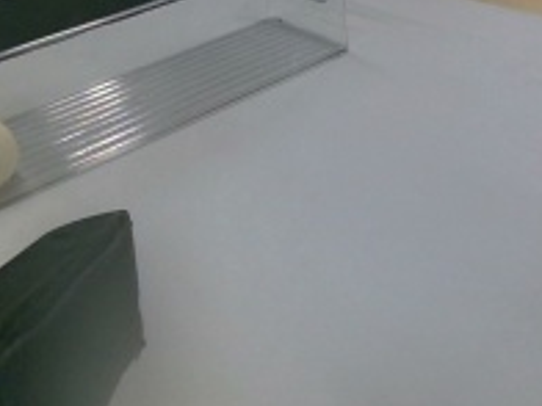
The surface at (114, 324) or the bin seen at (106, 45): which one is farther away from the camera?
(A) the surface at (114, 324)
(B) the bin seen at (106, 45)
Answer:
B
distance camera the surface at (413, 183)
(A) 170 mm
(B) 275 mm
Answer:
B
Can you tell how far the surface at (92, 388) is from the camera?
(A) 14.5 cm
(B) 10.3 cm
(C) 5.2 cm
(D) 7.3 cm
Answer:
D
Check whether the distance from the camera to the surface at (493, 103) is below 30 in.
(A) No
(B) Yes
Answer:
B
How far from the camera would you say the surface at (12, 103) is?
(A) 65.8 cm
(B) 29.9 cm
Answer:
B
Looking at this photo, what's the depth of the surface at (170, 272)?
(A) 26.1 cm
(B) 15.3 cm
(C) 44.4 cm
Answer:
A
